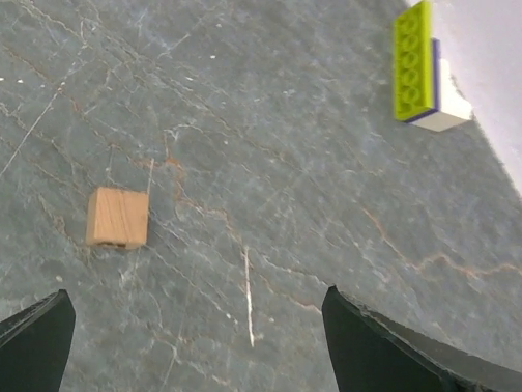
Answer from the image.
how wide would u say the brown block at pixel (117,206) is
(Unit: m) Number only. 0.033
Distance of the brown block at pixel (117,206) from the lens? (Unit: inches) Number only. 9.9
